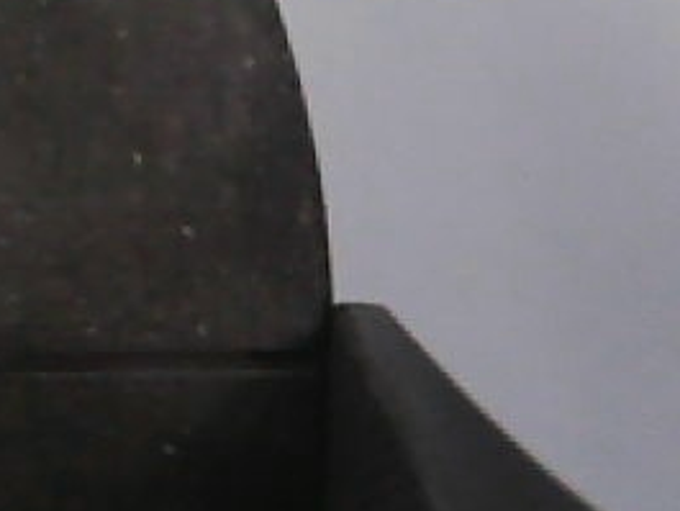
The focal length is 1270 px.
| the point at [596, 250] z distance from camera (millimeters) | 1303 |
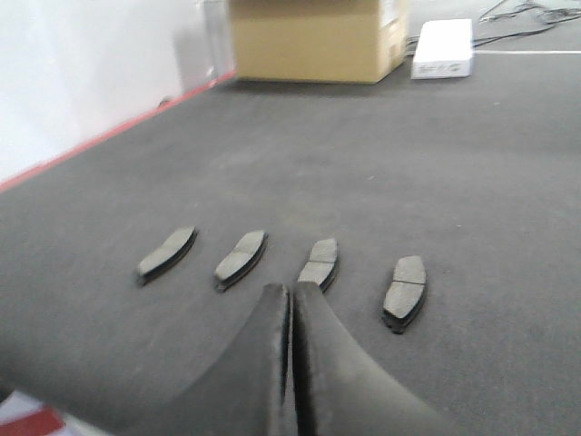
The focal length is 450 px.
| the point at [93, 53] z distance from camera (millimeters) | 1058 |
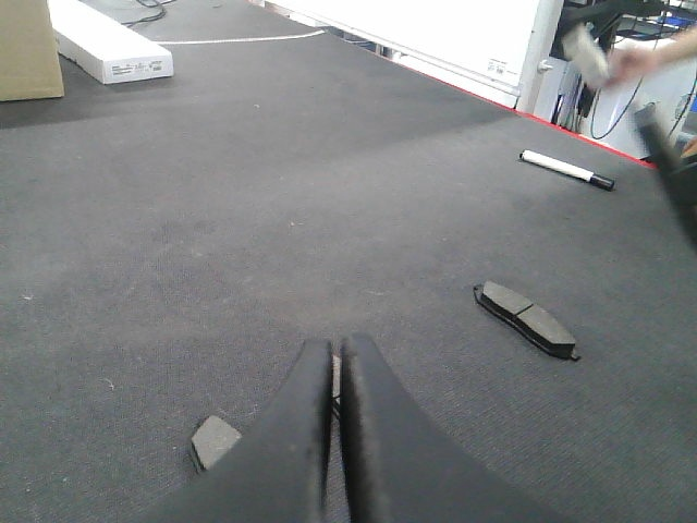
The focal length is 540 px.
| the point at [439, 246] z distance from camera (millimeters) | 618 |
